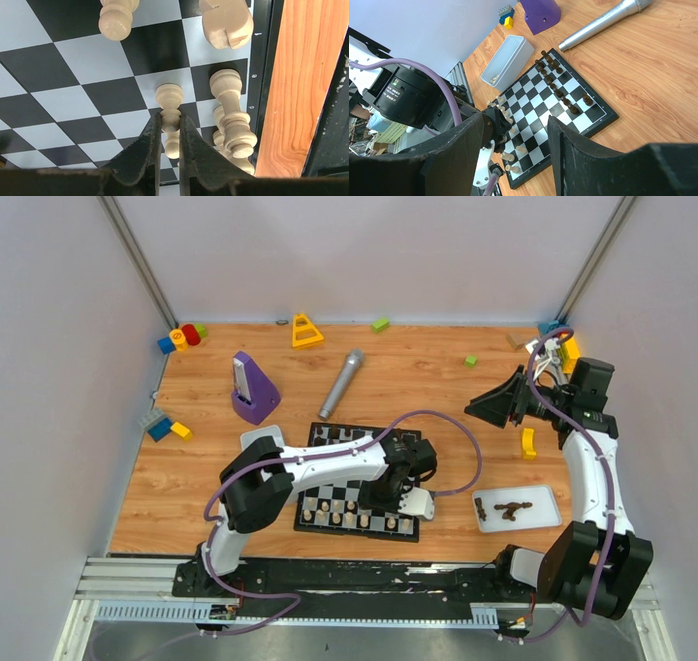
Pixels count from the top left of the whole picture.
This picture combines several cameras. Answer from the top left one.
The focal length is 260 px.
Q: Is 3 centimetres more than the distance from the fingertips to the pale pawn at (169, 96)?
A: Yes.
